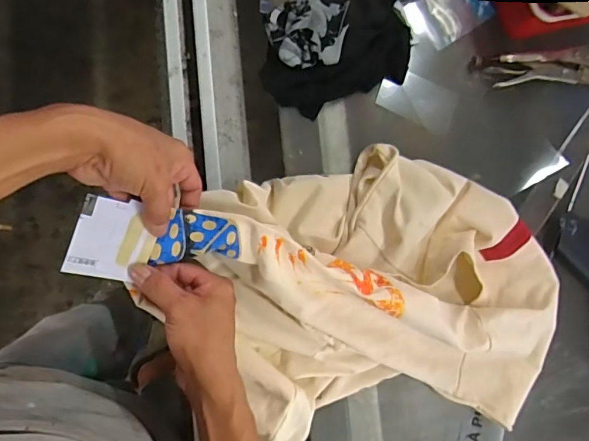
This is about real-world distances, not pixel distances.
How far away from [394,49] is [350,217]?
21.9 centimetres

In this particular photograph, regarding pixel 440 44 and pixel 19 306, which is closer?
pixel 440 44

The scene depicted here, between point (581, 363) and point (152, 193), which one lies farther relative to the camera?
point (581, 363)

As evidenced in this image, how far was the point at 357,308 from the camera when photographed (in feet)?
1.66

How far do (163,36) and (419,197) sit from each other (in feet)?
1.13

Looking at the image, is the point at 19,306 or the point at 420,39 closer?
the point at 420,39

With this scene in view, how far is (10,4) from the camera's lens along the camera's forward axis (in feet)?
4.20

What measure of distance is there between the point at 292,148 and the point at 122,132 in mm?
250

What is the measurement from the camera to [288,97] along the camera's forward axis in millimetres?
575

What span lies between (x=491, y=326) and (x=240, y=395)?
0.958 feet

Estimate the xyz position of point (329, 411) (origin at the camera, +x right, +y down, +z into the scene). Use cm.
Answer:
(4.1, 22.4, 55.3)

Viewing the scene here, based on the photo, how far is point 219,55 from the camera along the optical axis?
576 millimetres

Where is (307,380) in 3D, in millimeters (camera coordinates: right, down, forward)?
(15, 179, 528)

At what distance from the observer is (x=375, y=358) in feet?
1.70

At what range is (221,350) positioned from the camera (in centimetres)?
40.4

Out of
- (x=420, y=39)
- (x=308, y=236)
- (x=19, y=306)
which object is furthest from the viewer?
(x=19, y=306)

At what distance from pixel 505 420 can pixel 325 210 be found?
317 mm

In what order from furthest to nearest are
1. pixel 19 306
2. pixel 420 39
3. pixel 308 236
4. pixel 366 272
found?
pixel 19 306, pixel 420 39, pixel 308 236, pixel 366 272

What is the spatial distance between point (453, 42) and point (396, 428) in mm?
491

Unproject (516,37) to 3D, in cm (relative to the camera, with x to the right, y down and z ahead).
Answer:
(29.0, -23.9, 59.9)

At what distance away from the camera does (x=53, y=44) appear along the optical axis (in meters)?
1.27

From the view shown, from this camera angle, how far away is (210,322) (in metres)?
0.41

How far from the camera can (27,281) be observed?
1214mm
